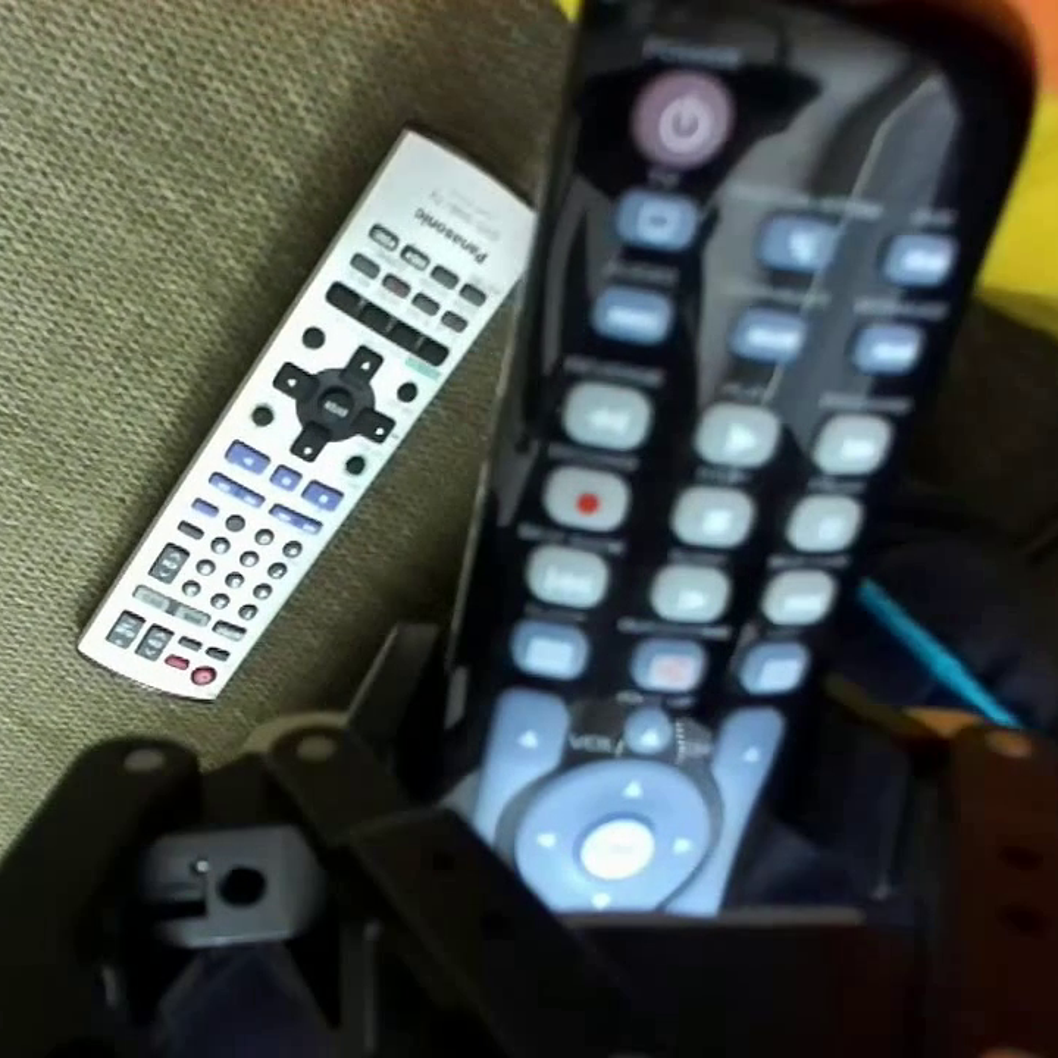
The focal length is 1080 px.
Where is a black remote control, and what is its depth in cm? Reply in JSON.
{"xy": [794, 130], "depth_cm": 10.9}
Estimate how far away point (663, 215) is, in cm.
11.4
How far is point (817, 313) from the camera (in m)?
0.12
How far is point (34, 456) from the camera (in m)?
0.32
